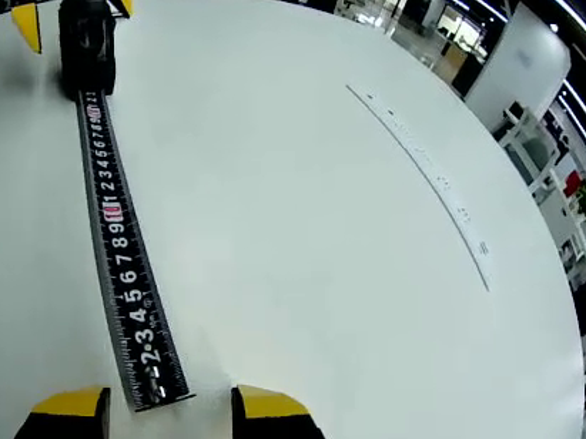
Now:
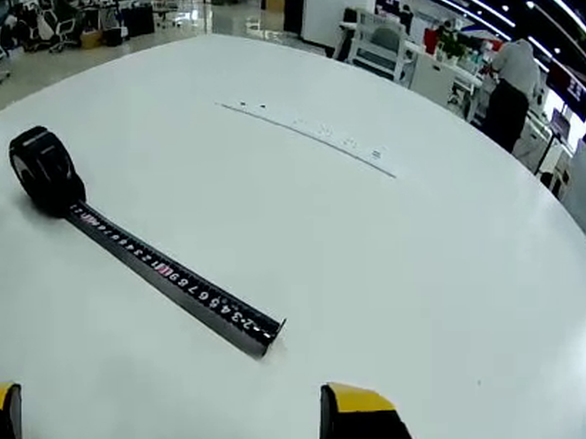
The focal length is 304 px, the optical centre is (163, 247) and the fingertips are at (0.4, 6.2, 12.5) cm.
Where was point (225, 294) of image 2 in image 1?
[155, 295]
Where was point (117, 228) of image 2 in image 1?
[111, 137]
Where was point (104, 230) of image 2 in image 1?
[96, 131]
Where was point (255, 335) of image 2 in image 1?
[145, 384]
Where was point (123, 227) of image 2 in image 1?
[119, 141]
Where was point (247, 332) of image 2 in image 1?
[138, 370]
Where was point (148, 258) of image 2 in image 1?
[109, 188]
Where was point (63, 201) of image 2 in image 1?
[82, 83]
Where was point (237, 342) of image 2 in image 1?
[121, 375]
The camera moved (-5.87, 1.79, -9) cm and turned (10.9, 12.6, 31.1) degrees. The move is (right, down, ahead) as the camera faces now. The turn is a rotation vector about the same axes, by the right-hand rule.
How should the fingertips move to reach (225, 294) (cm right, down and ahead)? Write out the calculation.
Match in image 1: (155, 295)
Lens distortion: small
Corrected for the turn = (155, 295) rotated by (-10.9, -12.6, -31.1) degrees = (132, 371)
Disparity in x = 132 − 225 = -93 px
Pixels from centre = 132 − 163 = -31 px
Depth = (focal length × move right − pixels from centre × move ahead) ÷ disparity = (304 × (-5.87) − (-31) × (-9)) ÷ (-93) = (-1784.48 − 279) ÷ (-93) = -2063.48 ÷ (-93) = 22.2 cm
Right of the camera ≈ 4.7 cm
Down from the camera ≈ 3.5 cm
From the fingertips = (right, down, depth) − fingertips = (4.7, 3.5, 22.2) − (0.4, 6.2, 12.5) = (4.3, -2.7, 9.7) cm
Between the fingers? no
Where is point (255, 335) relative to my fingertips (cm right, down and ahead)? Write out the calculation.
Match in image 1: (145, 384)
Lens distortion: small
Corrected for the turn = (145, 384) rotated by (-10.9, -12.6, -31.1) degrees = (174, 467)
Disparity in y = 467 − 335 = 132 px
Pixels from centre = 467 − 247 = 220 px
Depth = (focal length × move down − pixels from centre × move ahead) ÷ disparity = (304 × 1.79 − 220 × (-9)) ÷ 132 = (544.16 − (-1980)) ÷ 132 = 2524.16 ÷ 132 = 19.1 cm
Right of the camera ≈ 6.2 cm
Down from the camera ≈ 5.9 cm
From the fingertips = (right, down, depth) − fingertips = (6.2, 5.9, 19.1) − (0.4, 6.2, 12.5) = (5.8, -0.3, 6.6) cm
Between the fingers? no
